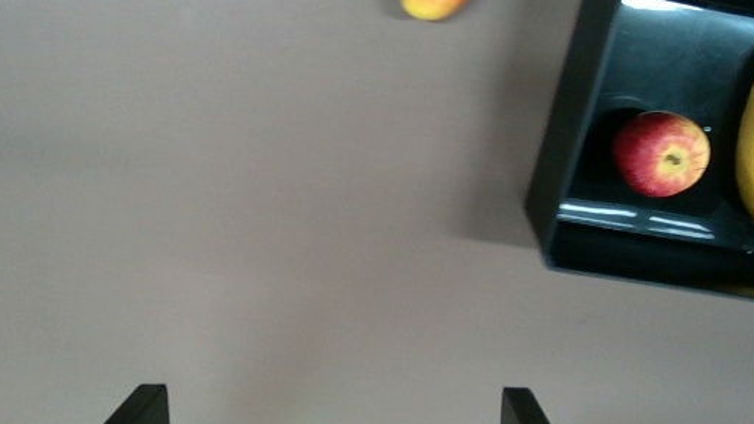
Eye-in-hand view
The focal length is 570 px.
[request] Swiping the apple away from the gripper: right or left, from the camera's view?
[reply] Right
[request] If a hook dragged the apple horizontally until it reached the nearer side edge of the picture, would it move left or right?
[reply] Right
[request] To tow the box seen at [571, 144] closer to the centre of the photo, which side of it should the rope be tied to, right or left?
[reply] Left
